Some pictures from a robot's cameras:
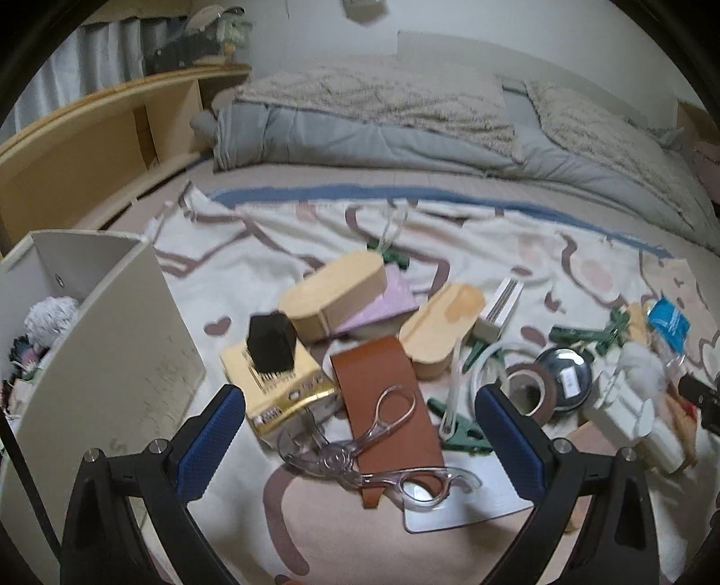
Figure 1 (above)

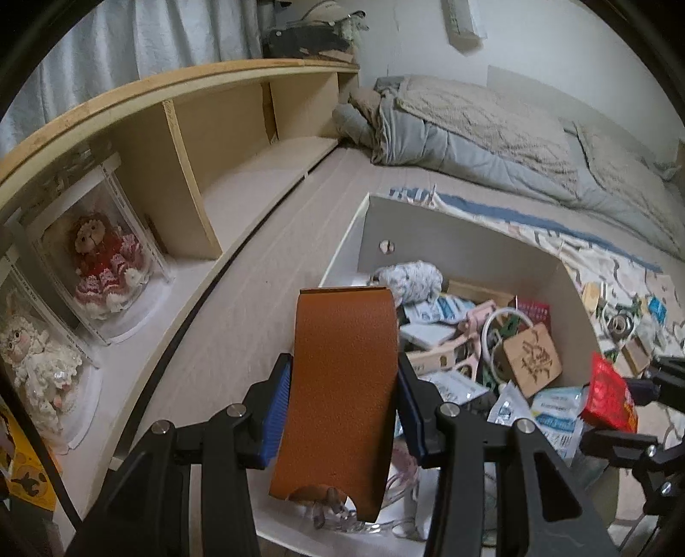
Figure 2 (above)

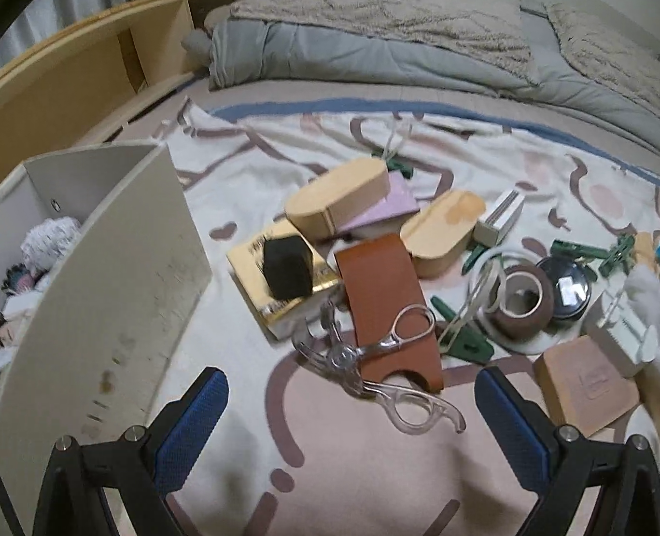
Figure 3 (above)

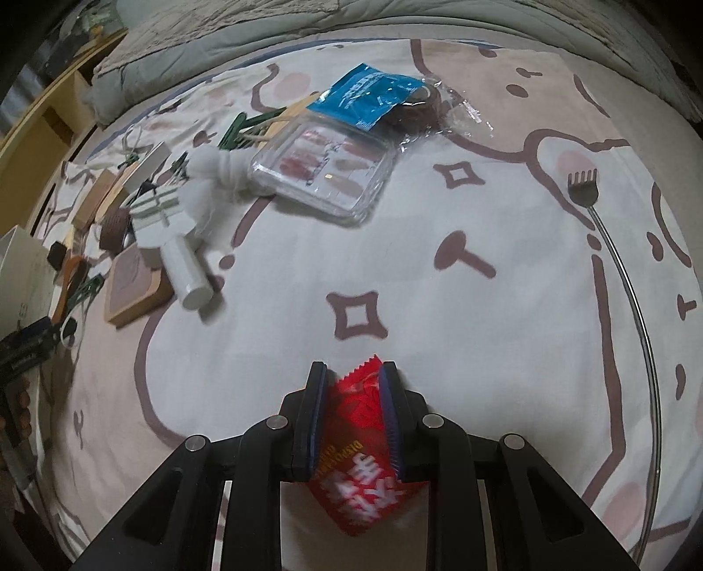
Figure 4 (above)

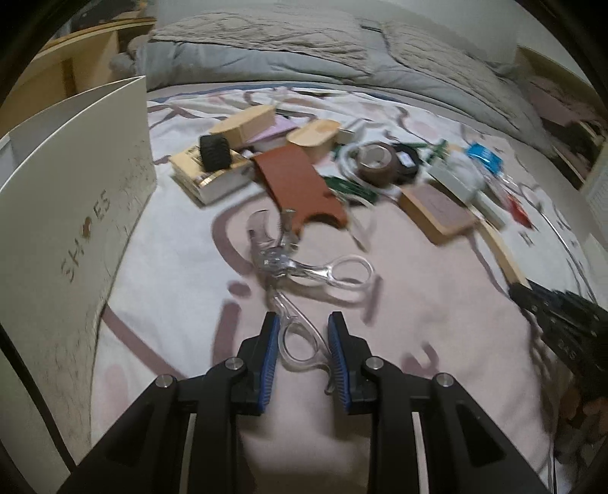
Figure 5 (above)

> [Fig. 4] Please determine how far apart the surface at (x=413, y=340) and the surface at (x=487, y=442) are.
57 mm
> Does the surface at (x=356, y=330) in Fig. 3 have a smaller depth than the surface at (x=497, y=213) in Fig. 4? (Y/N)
N
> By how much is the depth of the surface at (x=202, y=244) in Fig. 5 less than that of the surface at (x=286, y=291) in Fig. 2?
198 mm
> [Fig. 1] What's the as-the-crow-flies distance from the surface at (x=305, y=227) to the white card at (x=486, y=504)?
298 mm
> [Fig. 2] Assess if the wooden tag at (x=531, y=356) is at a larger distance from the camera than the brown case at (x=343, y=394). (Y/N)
Y
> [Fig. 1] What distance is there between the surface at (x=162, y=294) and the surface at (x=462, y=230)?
276 mm
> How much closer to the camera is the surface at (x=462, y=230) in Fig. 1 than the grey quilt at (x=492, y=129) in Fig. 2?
313 mm
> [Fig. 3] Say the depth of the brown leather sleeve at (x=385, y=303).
167 mm
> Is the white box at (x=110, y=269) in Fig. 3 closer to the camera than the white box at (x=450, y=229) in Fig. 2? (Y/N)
Y
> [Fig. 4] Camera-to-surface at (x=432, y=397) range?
107 mm
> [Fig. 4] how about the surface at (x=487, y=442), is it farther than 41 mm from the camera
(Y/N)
Y
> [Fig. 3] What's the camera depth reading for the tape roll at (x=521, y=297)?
147 mm
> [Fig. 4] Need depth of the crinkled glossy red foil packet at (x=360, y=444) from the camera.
102 mm
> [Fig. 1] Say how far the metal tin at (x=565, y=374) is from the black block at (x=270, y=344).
190 mm
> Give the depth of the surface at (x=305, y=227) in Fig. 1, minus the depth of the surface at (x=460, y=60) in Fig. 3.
-153 mm
